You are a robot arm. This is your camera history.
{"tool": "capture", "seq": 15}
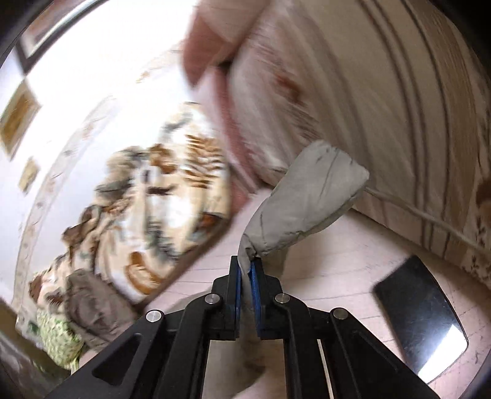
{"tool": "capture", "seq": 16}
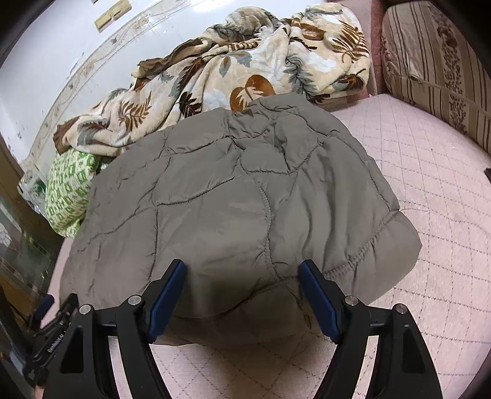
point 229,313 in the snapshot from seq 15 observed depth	2.8 in
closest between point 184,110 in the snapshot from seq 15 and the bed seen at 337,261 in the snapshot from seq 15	The bed seen at 337,261 in the snapshot from seq 15
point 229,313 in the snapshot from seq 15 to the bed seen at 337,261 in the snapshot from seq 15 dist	8.9 in
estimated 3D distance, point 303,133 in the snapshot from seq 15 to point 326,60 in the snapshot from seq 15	5.3 in
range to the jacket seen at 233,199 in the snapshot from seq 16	5.9 in
